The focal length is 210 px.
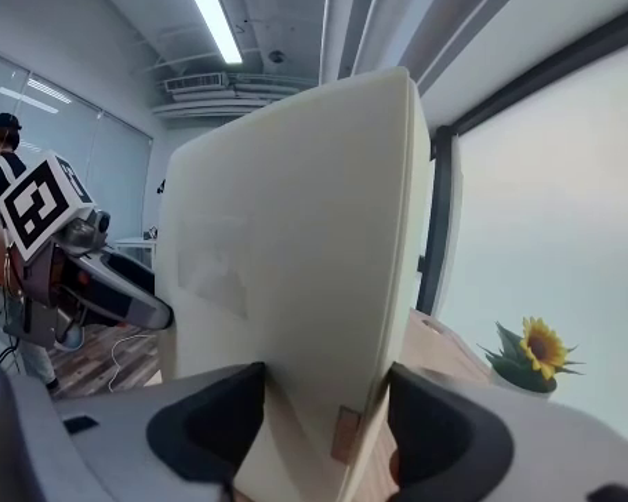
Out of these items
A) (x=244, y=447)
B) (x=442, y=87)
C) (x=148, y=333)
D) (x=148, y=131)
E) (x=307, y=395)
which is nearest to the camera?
(x=244, y=447)

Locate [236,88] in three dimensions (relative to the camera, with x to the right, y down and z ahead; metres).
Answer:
(-1.140, -2.359, 2.557)

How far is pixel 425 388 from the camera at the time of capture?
0.057 meters

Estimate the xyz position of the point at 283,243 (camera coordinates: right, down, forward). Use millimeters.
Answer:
(-14, -4, 97)

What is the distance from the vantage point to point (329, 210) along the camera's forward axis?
85 millimetres

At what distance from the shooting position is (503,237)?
2.382 feet

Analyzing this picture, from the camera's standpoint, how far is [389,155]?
72 millimetres

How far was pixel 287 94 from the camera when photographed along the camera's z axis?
2572mm

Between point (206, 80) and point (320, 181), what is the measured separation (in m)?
3.616

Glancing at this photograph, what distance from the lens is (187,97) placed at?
8.166 feet

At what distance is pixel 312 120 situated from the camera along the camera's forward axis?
3.53 inches

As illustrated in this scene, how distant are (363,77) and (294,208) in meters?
0.067

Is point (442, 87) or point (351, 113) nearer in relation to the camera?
point (351, 113)

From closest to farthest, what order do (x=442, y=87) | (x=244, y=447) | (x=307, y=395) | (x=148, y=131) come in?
(x=244, y=447)
(x=307, y=395)
(x=442, y=87)
(x=148, y=131)

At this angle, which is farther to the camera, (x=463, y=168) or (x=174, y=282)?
(x=463, y=168)

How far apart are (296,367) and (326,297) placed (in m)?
0.040

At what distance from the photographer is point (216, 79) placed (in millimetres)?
2327

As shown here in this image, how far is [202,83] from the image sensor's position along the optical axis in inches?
92.48

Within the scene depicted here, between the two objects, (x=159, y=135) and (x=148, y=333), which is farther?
(x=159, y=135)

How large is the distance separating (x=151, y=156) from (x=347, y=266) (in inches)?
166.96

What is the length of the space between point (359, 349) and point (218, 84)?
353.3 centimetres

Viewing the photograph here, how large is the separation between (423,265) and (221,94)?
10.955 ft

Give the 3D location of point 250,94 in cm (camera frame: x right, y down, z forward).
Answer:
(-91.7, -222.4, 255.5)
